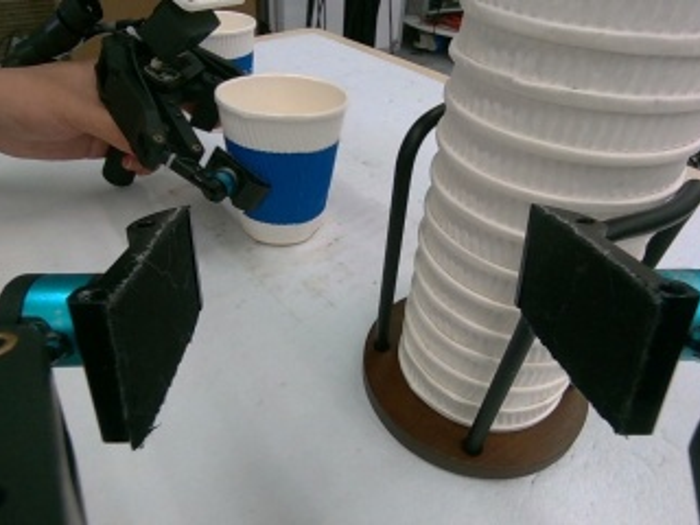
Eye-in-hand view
1. What distance is the spot at [497, 82] from the camera at? Reply in plain English.
Looks like 12.9 centimeters.
2. Is the spot at [180, 418] nearer the camera than the spot at [237, 329], or is it the reverse? Reply in plain English.
It's the spot at [180, 418].
3. depth from camera for the spot at [423, 53]
Reply in plain English.
307.6 centimeters, roughly.
4. depth check: the spot at [40, 138] vs the spot at [167, 344], which is farther
Reply in plain English.
The spot at [40, 138] sits farther back.
5. The spot at [40, 138] is how far from the spot at [237, 329]? Reply in plain English.
Roughly 17.5 centimeters.
6. How far away does the spot at [582, 178] sit from the point where this was shot? Reply in plain English.
13.2 centimeters or so.
